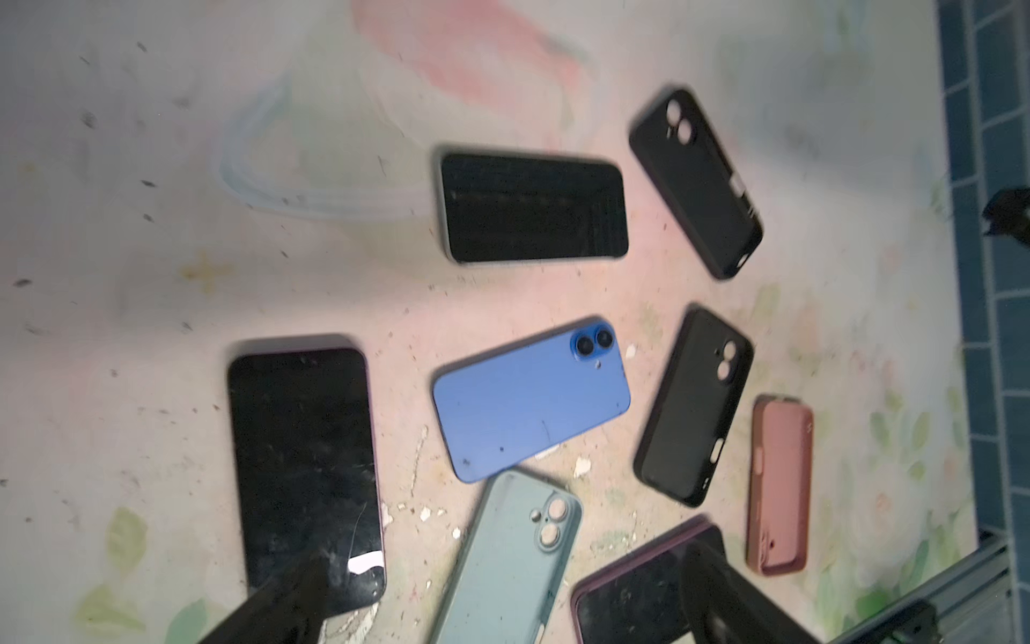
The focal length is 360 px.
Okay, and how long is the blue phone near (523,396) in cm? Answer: 14.7 cm
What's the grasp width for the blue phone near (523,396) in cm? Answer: 7.4 cm
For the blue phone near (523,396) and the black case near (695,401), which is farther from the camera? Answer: the black case
